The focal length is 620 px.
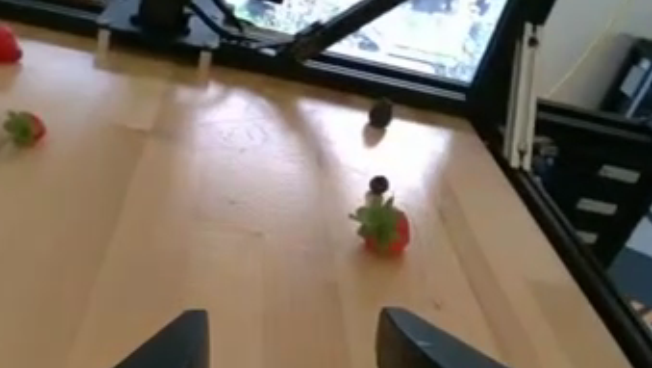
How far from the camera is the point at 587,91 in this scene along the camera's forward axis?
3067 millimetres

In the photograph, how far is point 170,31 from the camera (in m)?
0.67

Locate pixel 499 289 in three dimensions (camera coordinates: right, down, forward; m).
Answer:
(0.119, 0.075, 0.455)

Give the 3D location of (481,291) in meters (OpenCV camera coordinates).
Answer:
(0.104, 0.075, 0.444)

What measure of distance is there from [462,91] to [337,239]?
0.38 metres

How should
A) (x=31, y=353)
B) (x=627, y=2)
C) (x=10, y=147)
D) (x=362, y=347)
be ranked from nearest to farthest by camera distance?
1. (x=31, y=353)
2. (x=362, y=347)
3. (x=10, y=147)
4. (x=627, y=2)

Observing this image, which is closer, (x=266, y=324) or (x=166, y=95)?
(x=266, y=324)

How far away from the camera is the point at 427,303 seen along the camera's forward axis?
411mm

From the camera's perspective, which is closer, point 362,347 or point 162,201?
point 362,347

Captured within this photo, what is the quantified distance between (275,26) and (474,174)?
31.2 cm

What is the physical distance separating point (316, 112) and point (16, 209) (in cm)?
35.9

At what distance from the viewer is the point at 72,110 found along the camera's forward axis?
19.64 inches

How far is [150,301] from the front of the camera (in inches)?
12.89

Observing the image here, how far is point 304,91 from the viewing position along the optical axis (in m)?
0.71

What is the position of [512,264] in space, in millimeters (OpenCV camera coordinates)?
(138, 62, 494)

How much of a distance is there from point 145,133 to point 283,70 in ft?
0.82

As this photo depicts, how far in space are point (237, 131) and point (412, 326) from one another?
477 millimetres

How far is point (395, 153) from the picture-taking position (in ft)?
2.05

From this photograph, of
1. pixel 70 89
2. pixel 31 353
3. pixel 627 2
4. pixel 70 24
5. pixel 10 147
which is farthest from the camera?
pixel 627 2

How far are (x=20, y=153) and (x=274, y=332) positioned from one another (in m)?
0.23

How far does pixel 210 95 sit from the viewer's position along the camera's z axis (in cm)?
61.8

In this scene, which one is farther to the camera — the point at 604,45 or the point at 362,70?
the point at 604,45

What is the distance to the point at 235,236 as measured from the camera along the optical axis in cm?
41.0
